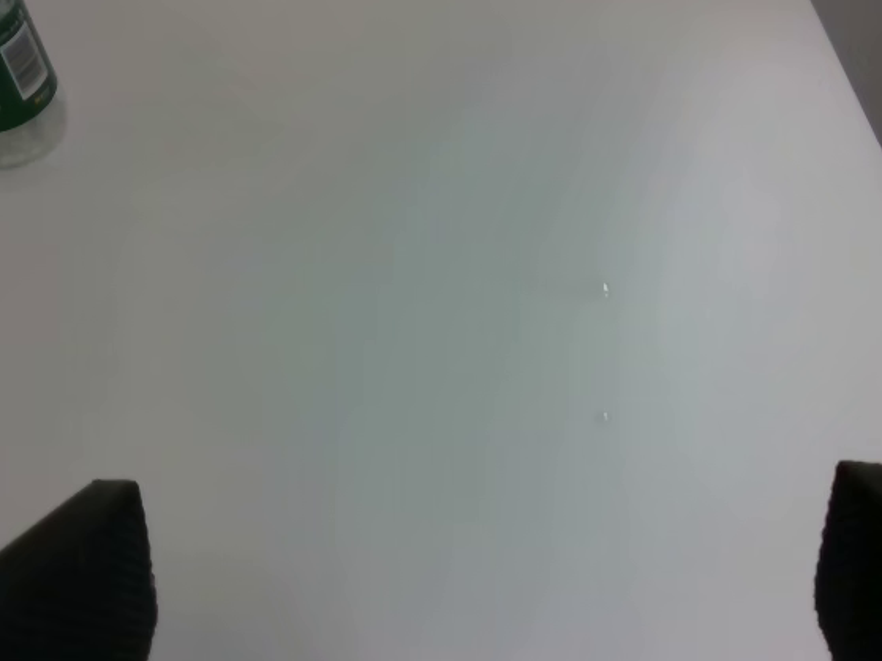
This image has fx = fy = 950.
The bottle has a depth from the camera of 44.0 cm.
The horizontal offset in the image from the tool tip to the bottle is 20.8 cm to the left.
